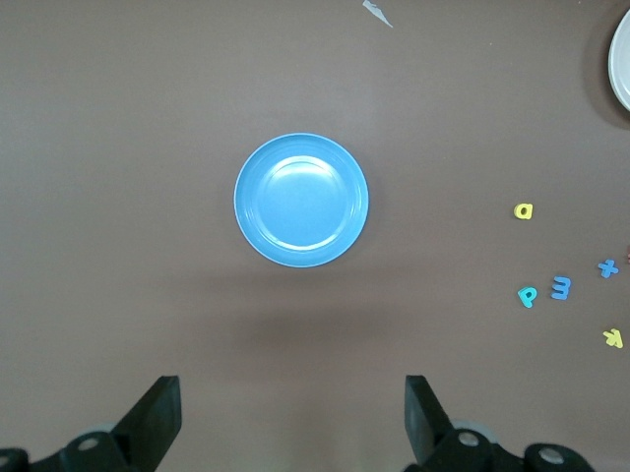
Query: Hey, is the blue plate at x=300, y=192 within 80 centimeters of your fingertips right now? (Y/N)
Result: Y
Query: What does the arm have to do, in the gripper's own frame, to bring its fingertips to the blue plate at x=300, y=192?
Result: left: 1.7 centimeters; up: 9.8 centimeters; forward: 42.1 centimeters
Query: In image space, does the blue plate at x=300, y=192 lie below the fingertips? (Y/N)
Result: N
